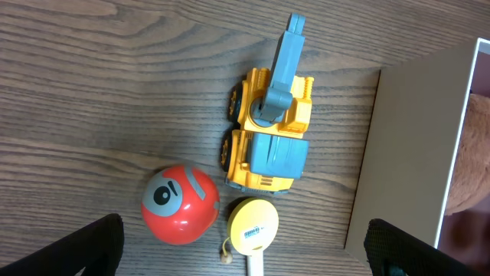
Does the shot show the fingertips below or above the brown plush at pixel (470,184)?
below
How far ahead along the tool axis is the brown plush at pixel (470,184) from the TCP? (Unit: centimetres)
7.8
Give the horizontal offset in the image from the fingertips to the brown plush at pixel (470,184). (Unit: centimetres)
16.6 right
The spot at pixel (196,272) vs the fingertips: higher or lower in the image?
lower
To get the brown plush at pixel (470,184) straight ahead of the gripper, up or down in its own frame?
down
